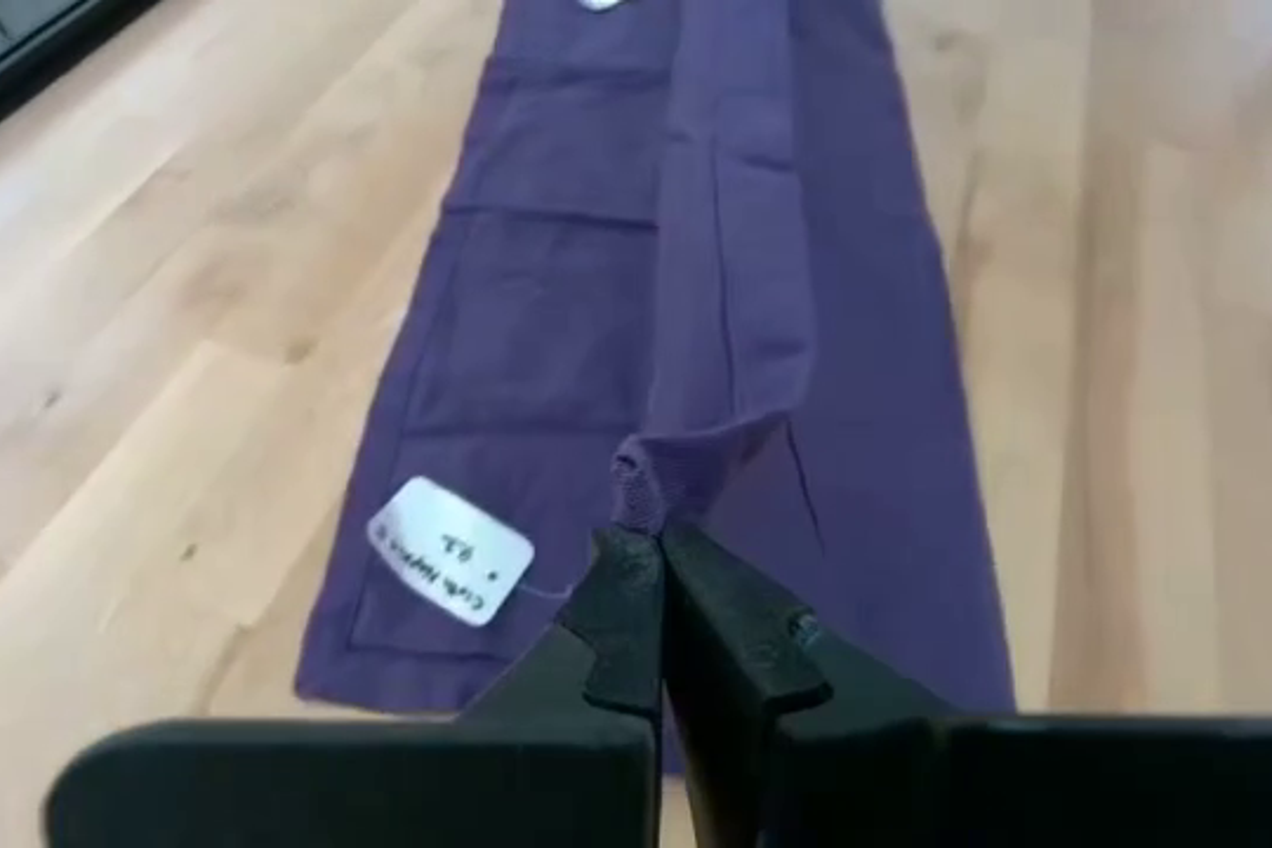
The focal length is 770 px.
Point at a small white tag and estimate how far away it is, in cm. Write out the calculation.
Position in the image: (448, 552)
Opposite edges: (416, 592), (475, 504)
Size in pixels = √((475 − 416)² + (592 − 504)²) = 106 px
Actual size ≈ 3.7 cm
Distance = focal length × actual size ÷ size in pixels = 770 × 3.7 ÷ 106 = 26.9 cm
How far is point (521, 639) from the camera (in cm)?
24.8
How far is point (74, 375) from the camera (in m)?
0.31
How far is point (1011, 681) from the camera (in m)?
0.24
